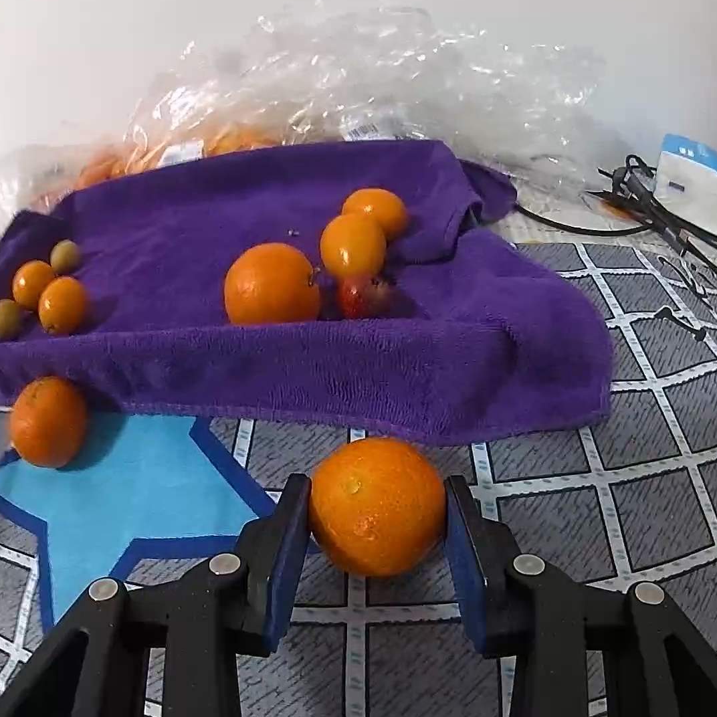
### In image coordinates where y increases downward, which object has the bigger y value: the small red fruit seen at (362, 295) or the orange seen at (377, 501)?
The orange

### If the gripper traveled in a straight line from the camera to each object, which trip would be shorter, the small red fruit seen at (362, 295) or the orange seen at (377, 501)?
The orange

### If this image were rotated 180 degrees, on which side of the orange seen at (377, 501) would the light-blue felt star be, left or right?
Right

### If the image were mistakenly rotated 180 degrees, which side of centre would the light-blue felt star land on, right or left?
Right

